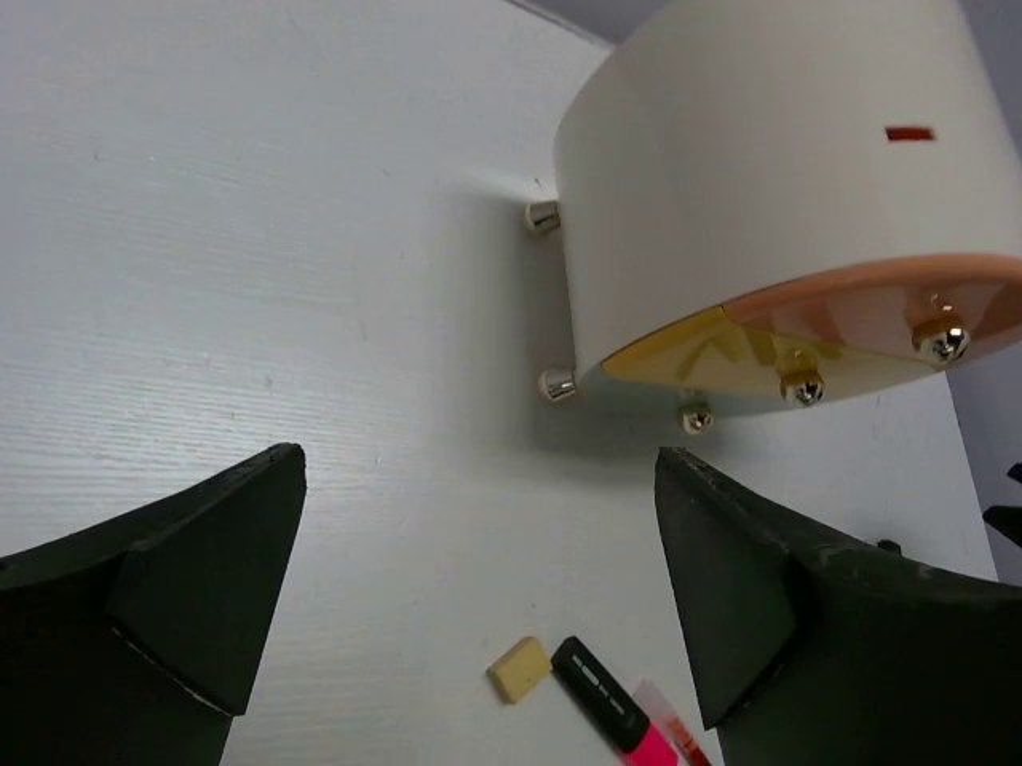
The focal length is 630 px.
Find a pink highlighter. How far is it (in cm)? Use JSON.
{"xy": [609, 706], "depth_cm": 37.6}
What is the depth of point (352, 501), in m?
0.344
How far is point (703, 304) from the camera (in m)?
0.274
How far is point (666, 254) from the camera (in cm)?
29.4
